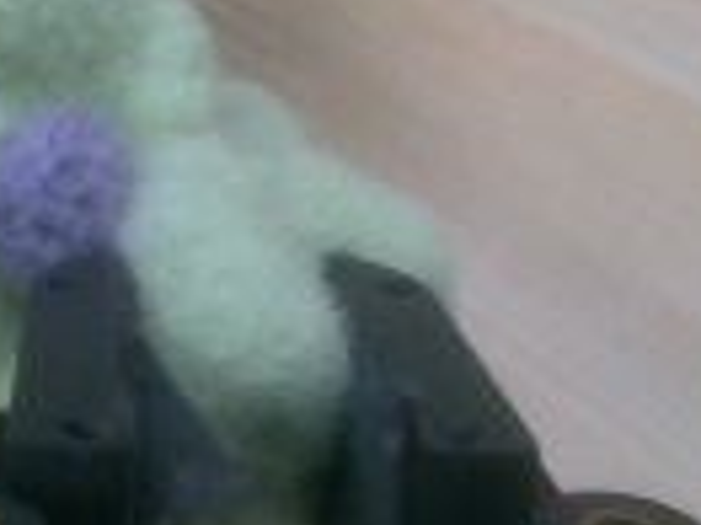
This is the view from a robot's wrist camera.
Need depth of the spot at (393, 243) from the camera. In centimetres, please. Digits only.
10.6
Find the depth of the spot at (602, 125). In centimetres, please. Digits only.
20.5
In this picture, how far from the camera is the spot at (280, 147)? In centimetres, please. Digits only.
11.7
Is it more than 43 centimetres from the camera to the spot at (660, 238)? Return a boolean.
False
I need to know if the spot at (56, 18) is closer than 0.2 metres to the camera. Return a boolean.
True
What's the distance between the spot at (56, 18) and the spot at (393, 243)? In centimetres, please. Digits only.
3.7
